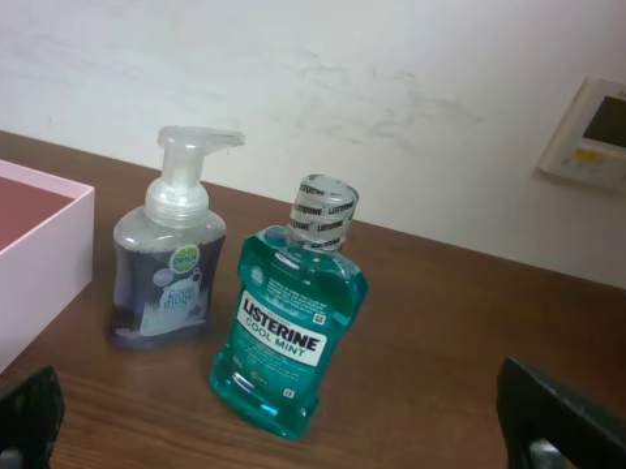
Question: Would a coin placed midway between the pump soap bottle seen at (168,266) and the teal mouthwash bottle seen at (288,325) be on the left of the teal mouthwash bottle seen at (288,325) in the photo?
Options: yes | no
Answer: yes

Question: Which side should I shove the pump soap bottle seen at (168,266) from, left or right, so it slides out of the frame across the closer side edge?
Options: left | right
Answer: right

